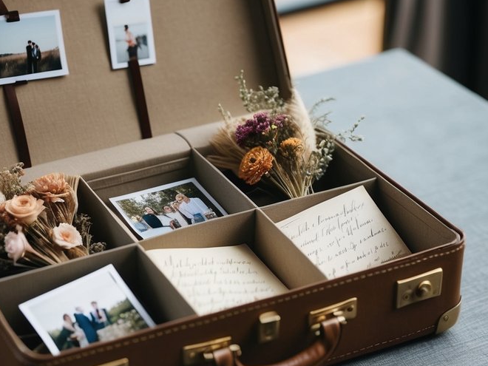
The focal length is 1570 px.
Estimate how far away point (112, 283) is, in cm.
126.3
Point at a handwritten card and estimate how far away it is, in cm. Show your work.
Position in the image: (217, 276)
Opposite edges: (150, 256), (287, 287)
Size in the image = √((287 − 150)² + (287 − 256)²) = 140 px
Actual size ≈ 11.5 cm
Depth = focal length × actual size ÷ size in the image = 1570 × 11.5 ÷ 140 = 129.0 cm
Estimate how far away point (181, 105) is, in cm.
153.7
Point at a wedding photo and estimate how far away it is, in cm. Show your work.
Position in the image: (86, 312)
Opposite edges: (29, 321), (138, 303)
Size in the image = √((138 − 29)² + (321 − 303)²) = 110 px
Actual size ≈ 8.8 cm
Depth = focal length × actual size ÷ size in the image = 1570 × 8.8 ÷ 110 = 125.6 cm
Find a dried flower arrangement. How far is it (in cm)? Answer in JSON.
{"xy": [17, 219], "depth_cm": 128.4}
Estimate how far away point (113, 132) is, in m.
1.506
